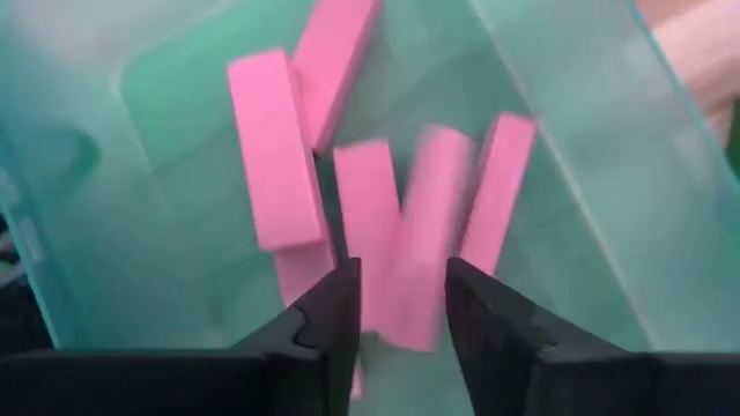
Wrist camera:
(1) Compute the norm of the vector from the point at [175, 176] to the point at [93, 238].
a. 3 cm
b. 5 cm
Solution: b
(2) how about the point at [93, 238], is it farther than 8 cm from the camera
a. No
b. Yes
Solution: b
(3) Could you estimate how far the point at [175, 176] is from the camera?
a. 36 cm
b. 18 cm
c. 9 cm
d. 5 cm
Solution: b
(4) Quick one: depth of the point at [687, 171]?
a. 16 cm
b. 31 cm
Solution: a
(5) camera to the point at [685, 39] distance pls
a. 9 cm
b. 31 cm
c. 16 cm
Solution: c
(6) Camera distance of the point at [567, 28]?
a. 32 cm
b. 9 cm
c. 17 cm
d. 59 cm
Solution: c
